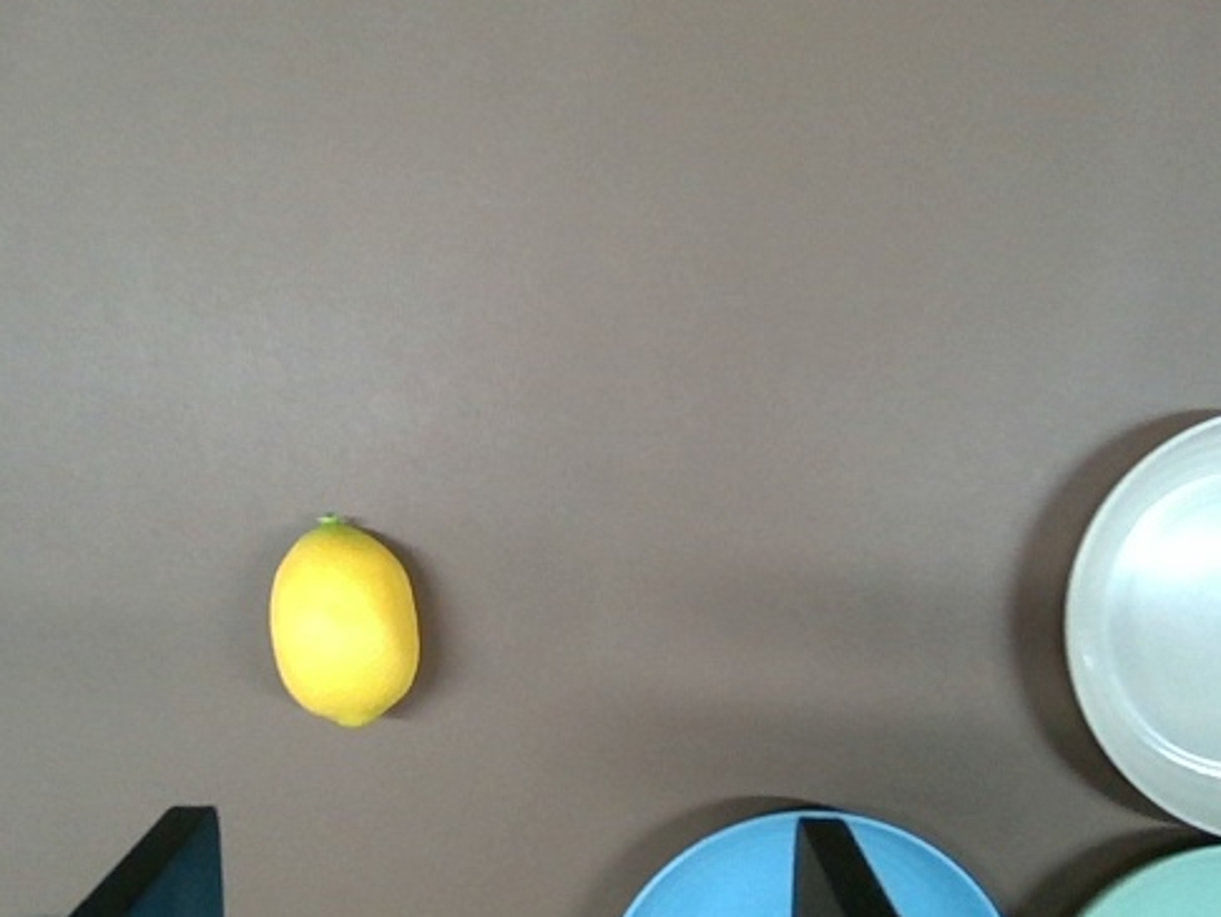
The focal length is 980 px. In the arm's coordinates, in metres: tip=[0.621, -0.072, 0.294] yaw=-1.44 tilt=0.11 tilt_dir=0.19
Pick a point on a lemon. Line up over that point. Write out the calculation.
Lemon: at (342, 609)
Spot straight below the gripper: (554, 639)
Error right in the picture ≈ -0.087 m
Error up in the picture ≈ 0.021 m
Picture right, in the arm's axes = (cos(yaw), sin(yaw)) = (cos(-1.44), sin(-1.44)) = (0.130, -0.991)
Picture up, in the arm's axes = (-sin(yaw), cos(yaw)) = (0.991, 0.130)
Move = error right · picture right + error up · picture up = -0.087 · (0.130, -0.991) + 0.021 · (0.991, 0.130) = (0.010, 0.089) m
Target = tip + move = (0.621, -0.072) + (0.010, 0.089) = (0.631, 0.017) m
Distance to move = √(0.010² + 0.089²) = 0.090 m
Lined up to begin with (within 0.02 m)? 0.090 ≥ 0.02, so no
